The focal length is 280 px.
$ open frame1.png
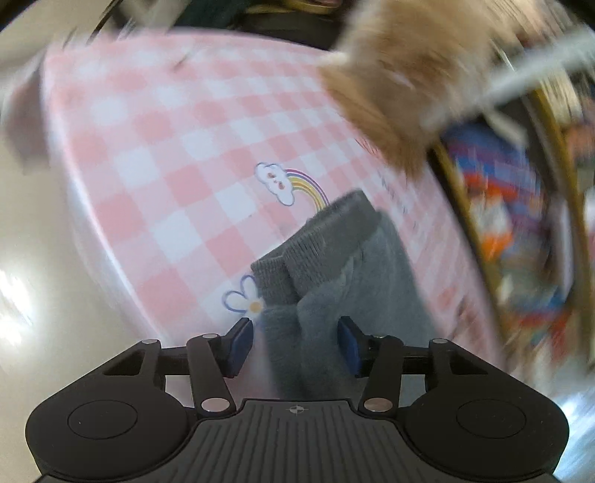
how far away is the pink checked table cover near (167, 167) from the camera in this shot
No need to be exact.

15 cm

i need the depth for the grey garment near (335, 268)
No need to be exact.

16 cm

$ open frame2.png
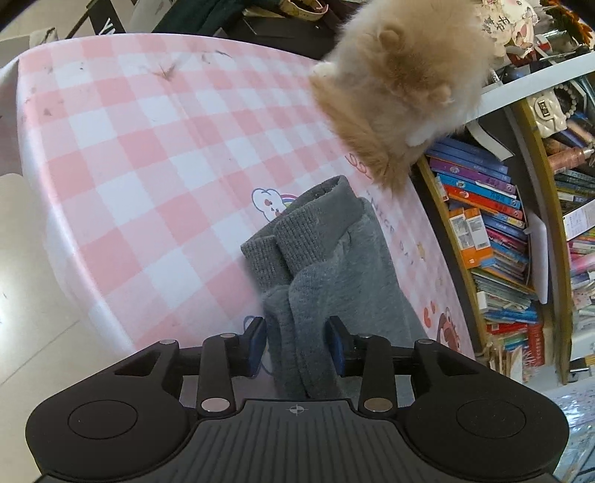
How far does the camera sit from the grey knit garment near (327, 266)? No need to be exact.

15 cm

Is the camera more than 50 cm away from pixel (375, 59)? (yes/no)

No

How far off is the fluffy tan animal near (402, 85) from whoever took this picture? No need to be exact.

28 cm

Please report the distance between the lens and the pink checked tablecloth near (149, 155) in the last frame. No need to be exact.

14 cm

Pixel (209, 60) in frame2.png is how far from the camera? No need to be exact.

20 cm

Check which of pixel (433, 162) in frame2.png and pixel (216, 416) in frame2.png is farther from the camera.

Pixel (433, 162) in frame2.png

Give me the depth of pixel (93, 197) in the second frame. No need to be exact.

11 cm

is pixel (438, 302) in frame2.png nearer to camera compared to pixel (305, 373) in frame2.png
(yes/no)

No

